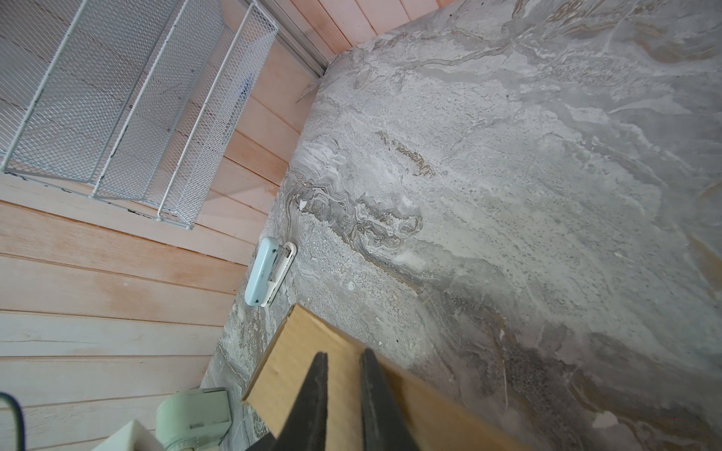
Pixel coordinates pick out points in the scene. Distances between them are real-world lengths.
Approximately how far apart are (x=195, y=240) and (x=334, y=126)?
34.4 centimetres

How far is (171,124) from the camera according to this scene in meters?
0.416

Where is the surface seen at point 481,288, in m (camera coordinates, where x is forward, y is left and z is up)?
(0.214, -0.115, -0.053)

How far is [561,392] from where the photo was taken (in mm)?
164

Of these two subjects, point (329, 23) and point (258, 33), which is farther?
point (329, 23)

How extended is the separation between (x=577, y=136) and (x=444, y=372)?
0.210 meters

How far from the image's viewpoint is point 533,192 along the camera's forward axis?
21.1 centimetres

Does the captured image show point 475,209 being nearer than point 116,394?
Yes

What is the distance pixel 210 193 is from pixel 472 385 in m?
0.511

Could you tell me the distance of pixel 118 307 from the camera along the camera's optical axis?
44.4 centimetres

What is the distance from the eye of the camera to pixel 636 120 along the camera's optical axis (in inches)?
7.14

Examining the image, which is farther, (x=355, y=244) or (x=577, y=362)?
(x=355, y=244)

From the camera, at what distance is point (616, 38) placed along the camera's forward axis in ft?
0.673

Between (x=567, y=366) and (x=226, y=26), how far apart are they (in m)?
0.599

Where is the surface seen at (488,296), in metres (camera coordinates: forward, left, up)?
(0.209, -0.118, -0.057)

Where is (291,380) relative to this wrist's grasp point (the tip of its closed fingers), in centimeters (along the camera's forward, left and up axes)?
(1.2, 2.4, -1.2)

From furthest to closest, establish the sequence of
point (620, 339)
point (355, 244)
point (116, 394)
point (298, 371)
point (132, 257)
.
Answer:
1. point (116, 394)
2. point (132, 257)
3. point (355, 244)
4. point (620, 339)
5. point (298, 371)

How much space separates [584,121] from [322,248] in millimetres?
304

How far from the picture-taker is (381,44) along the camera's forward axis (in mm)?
437

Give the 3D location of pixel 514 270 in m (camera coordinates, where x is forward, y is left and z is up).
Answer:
(0.203, -0.136, -0.036)

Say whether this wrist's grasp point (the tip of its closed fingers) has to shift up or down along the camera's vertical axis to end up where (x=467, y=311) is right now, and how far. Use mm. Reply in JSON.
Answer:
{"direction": "down", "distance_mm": 20}

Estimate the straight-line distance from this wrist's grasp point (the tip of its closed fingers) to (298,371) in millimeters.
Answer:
26

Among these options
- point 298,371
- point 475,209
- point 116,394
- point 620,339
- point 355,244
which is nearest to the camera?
point 298,371

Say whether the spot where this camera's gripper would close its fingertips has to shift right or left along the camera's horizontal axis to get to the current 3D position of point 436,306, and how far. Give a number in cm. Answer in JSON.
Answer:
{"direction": "right", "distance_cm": 8.4}

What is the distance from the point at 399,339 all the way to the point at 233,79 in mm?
419

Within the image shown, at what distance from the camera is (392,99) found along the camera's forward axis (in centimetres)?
37.1

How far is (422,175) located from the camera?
11.53 inches
